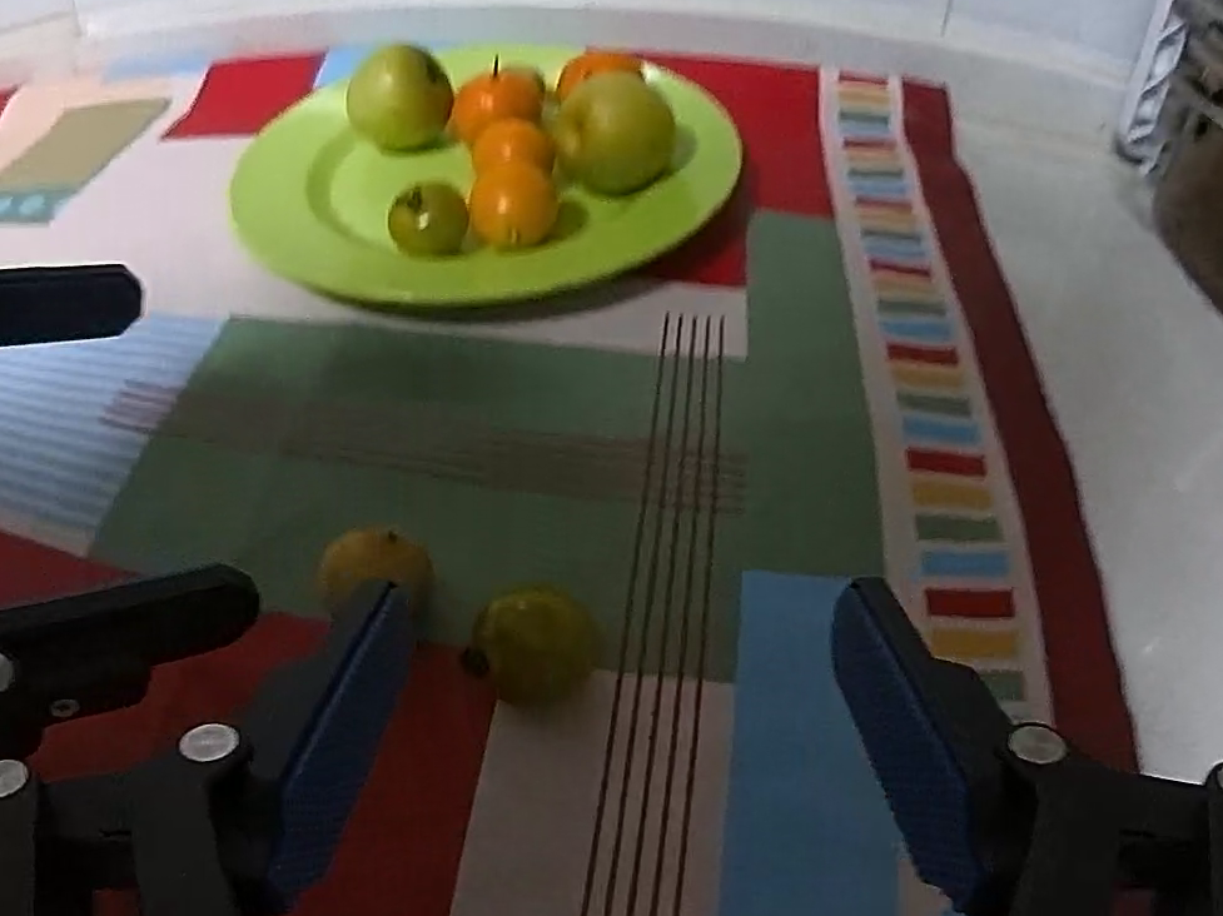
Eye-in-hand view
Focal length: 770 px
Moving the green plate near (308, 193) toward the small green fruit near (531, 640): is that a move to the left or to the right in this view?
right
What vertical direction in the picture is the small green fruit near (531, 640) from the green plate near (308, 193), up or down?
down
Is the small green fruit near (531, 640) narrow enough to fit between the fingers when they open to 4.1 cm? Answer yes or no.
yes
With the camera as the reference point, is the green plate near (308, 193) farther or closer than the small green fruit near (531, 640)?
farther
